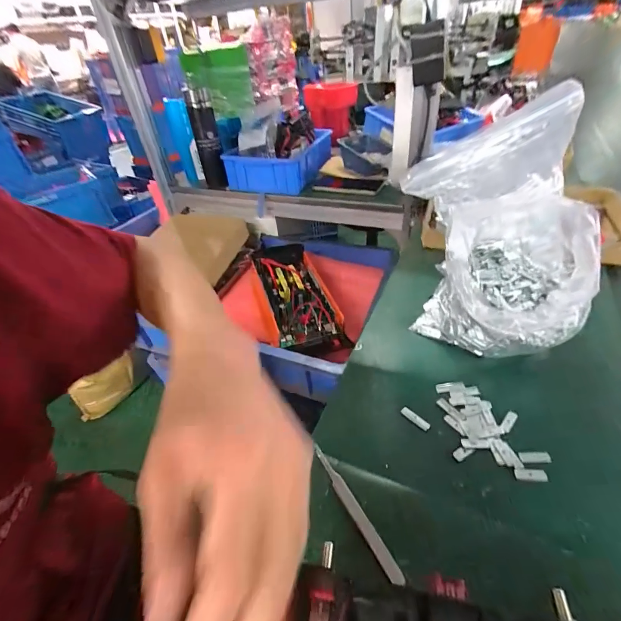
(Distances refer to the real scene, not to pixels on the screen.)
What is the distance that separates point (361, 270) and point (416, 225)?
180mm

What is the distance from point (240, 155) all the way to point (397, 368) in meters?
0.66

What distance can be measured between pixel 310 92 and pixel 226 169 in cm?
43.7

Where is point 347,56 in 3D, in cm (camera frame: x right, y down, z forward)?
(24.8, -169.1, 225.1)

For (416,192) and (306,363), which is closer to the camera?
(416,192)

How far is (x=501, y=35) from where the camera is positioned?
78.93 inches

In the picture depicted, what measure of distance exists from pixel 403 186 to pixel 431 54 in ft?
0.85

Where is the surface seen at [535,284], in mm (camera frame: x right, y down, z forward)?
(245, -29, 369)

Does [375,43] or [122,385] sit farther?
[375,43]

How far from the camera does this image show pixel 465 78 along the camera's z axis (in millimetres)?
2214

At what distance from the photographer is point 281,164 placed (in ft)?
2.51

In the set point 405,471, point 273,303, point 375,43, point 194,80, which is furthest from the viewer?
point 375,43

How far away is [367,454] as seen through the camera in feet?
1.06

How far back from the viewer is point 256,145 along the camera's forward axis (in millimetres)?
844

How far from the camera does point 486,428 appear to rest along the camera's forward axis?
0.33m

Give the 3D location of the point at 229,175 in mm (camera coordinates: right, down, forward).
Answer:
(-207, -346, 868)

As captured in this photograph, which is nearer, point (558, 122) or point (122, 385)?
point (558, 122)

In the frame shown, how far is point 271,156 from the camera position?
0.80 m

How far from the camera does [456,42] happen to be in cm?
203.0

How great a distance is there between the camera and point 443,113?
0.86 meters

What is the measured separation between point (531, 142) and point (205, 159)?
30.60 inches

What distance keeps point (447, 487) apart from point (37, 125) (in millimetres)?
2598

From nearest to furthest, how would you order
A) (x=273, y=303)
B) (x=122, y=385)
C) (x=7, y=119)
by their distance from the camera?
(x=273, y=303)
(x=122, y=385)
(x=7, y=119)
